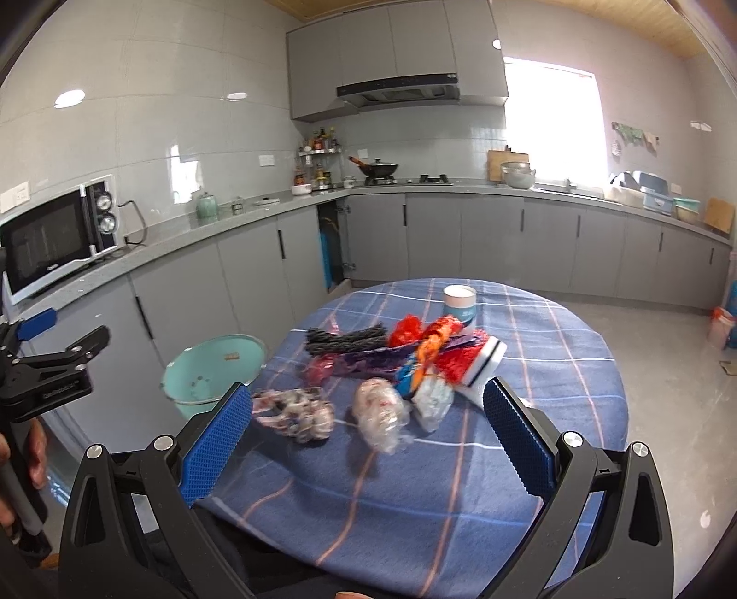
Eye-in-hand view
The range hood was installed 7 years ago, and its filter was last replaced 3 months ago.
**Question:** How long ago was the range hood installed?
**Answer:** 7 years ago

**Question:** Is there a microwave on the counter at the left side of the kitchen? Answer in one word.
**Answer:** Yes

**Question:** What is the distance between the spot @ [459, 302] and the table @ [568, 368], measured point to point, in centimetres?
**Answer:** 21.6 cm

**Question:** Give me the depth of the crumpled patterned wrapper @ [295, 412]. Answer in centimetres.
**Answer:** 29.6 cm

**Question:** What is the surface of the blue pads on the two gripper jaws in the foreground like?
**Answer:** The blue pads are covered in a fine, regular grid-like texture.

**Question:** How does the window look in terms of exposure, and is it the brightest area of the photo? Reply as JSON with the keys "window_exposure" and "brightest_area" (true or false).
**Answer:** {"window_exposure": "overexposed", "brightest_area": true}

